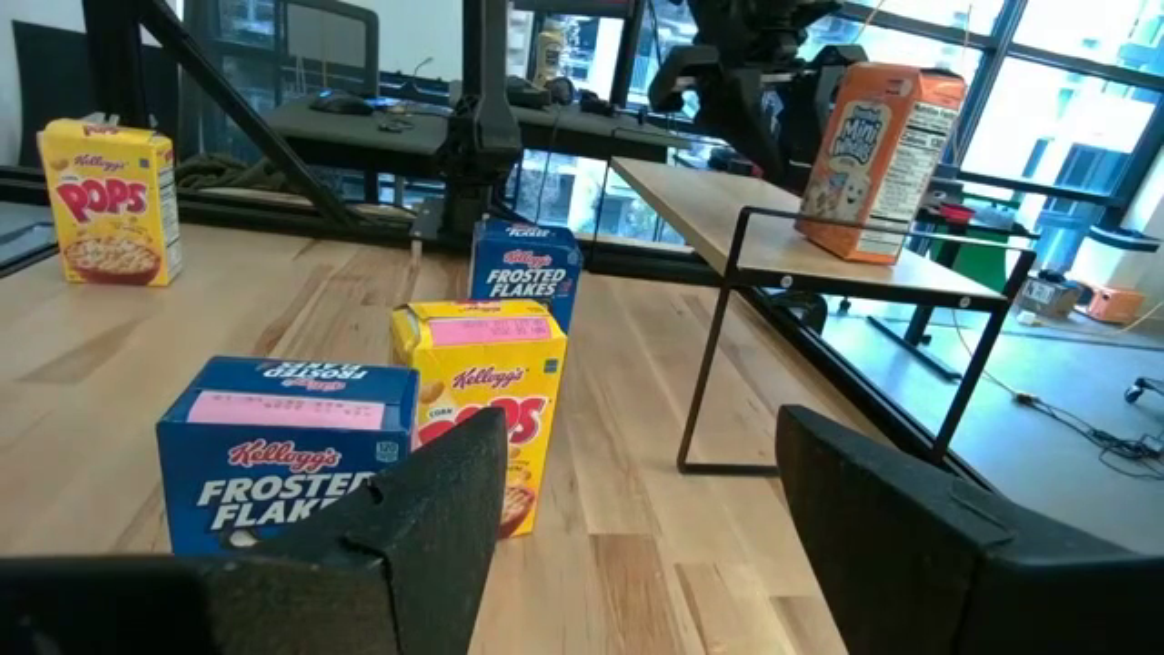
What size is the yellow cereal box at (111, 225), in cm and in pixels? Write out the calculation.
Actual size ≈ 12.7 cm
Opposite edges: (104, 126), (116, 282)
Apparent size = √((116 - 104)² + (282 - 126)²) = 156 px
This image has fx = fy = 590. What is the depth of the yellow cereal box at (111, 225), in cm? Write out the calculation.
Depth = focal length × actual size / apparent size = 590 × 12.7 / 156 = 48.0 cm
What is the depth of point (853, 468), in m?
0.079
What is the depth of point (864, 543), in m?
0.077
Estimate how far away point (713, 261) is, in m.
0.373
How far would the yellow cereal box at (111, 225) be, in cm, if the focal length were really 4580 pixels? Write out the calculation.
Depth = focal length × actual size / apparent size = 4580 × 12.7 / 156 = 372.9 cm
